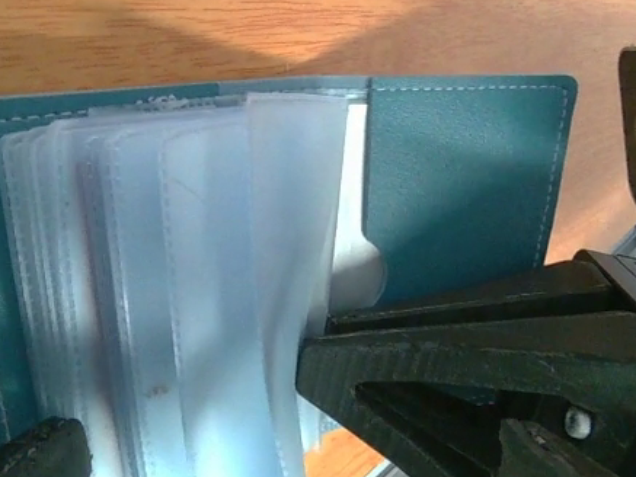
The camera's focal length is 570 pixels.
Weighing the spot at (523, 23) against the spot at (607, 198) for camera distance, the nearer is the spot at (523, 23).
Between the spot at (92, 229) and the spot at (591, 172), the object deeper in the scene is the spot at (591, 172).
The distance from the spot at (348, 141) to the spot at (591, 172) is 26 centimeters.
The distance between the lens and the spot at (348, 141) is 14 centimeters.
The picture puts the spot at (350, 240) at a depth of 15 centimeters.
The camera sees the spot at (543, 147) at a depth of 16 centimeters.
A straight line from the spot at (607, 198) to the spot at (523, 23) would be 21 centimeters long.
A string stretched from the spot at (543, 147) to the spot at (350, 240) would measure 6 centimeters.
